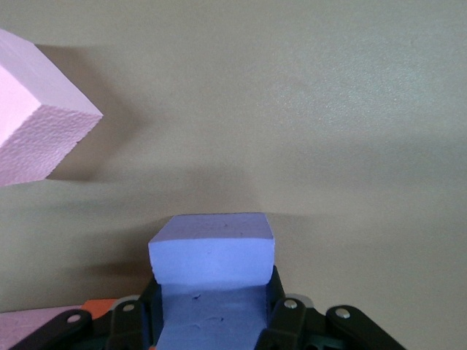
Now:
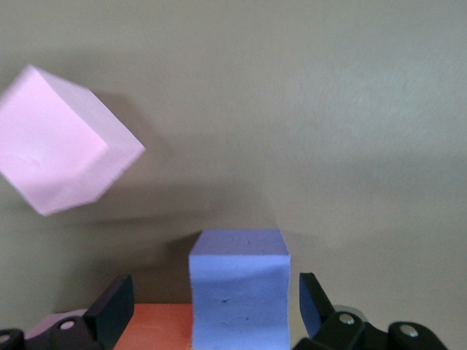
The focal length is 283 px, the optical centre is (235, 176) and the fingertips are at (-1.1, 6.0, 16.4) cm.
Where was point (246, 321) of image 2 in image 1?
[222, 323]
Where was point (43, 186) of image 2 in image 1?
out of view
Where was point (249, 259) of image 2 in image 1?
[223, 243]
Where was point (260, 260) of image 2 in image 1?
[237, 244]
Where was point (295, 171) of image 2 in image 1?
[283, 145]
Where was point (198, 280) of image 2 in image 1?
[163, 272]
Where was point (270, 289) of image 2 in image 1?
[248, 281]
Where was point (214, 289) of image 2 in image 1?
[183, 283]
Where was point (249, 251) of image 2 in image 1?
[224, 234]
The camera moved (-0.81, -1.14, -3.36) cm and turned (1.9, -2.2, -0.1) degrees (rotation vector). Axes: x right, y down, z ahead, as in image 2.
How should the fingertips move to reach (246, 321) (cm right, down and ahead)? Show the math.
Match in image 1: (222, 323)
Lens distortion: small
Corrected for the turn = (222, 323) rotated by (-1.9, 2.2, 0.1) degrees = (232, 335)
Parallax in x = 232 - 246 = -14 px
Pixels from centre = 232 - 235 = -3 px
Depth = (focal length · move right - pixels from centre · move ahead) / parallax = (283 · (-0.81) - (-3) · (-3.36)) / (-14) = (-229.23 - 10.08) / (-14) = -239.31 / (-14) = 17.1 cm
Right of the camera = (x - centre x) · depth / focal length = (246 - 235) · 17.1 / 283 = 0.7 cm
Down from the camera = (y - centre y) · depth / focal length = (321 - 176) · 17.1 / 283 = 8.8 cm
From the fingertips = (right, down, depth) - fingertips = (0.7, 8.8, 17.1) - (-1.1, 6.0, 16.4) = (1.8, 2.8, 0.7) cm
Between the fingers? no
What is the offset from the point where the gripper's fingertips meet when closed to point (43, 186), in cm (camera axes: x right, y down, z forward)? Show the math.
Match in image 1: out of view, so can't triangulate
Depth ≈ 16.3 cm
Right of the camera = (x - centre x) · depth / focal length = (43 - 235) · 16.3 / 283 = -11.1 cm
Down from the camera = (y - centre y) · depth / focal length = (186 - 176) · 16.3 / 283 = 0.6 cm
From the fingertips = (right, down, depth) - fingertips = (-11.1, 0.6, 16.3) - (-1.1, 6.0, 16.4) = (-10.0, -5.4, -0.1) cm
Between the fingers? no
